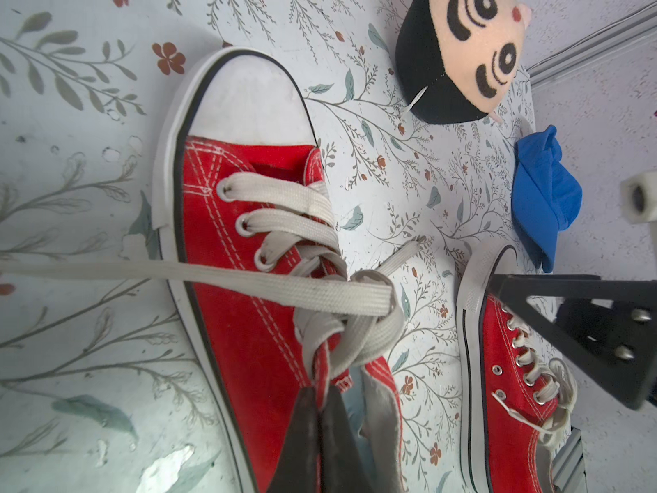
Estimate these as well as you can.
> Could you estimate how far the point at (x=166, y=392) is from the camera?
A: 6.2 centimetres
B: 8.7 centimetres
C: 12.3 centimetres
C: 12.3 centimetres
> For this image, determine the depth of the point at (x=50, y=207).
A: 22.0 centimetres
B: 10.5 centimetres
B: 10.5 centimetres
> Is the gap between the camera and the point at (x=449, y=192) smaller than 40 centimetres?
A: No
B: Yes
B: Yes
